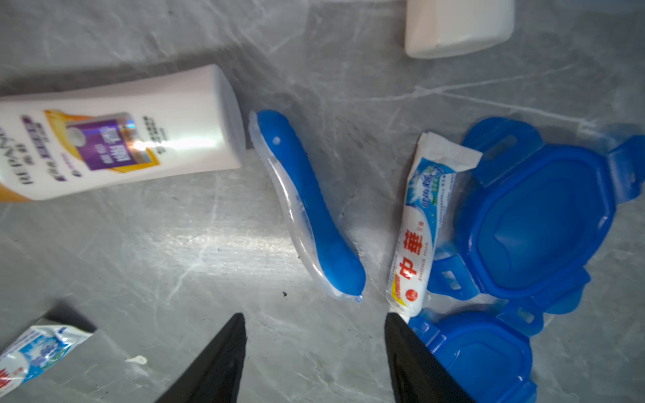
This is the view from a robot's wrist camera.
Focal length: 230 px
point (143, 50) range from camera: 103 millimetres
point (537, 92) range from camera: 114 millimetres
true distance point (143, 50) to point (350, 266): 140 millimetres
